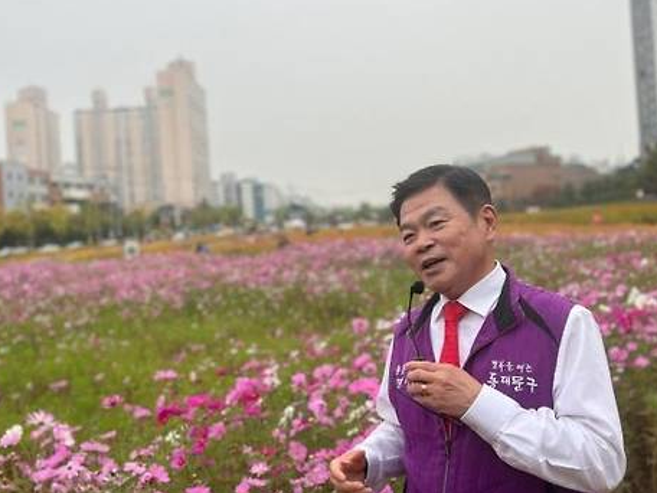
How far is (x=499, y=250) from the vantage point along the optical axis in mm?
15893

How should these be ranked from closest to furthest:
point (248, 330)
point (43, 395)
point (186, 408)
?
point (186, 408) < point (43, 395) < point (248, 330)

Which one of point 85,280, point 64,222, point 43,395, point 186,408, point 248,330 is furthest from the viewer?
point 64,222

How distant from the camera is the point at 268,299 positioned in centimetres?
1090

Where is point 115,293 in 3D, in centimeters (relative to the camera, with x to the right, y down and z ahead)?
(-317, 70, 1240)

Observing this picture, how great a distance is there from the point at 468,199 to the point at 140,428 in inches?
145

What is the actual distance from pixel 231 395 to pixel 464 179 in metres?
2.06

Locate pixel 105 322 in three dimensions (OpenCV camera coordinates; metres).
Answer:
(-2.71, 0.92, 10.14)

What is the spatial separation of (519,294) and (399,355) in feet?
1.02

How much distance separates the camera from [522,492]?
59.0 inches

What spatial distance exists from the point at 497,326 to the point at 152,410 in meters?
4.29

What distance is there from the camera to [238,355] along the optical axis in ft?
24.1

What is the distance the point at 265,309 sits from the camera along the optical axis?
34.4ft

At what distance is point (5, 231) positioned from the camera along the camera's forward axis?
62771 mm

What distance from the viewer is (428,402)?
1.45m

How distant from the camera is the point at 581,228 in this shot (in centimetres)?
2465

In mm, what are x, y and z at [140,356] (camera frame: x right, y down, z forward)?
(-1798, 1054, 7958)

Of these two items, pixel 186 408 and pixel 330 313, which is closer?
pixel 186 408

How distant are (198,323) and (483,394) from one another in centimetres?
873

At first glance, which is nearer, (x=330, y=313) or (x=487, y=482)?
(x=487, y=482)

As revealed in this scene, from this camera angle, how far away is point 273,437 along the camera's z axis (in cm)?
315

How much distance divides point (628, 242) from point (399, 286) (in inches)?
194

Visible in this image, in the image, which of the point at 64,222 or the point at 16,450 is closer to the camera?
the point at 16,450
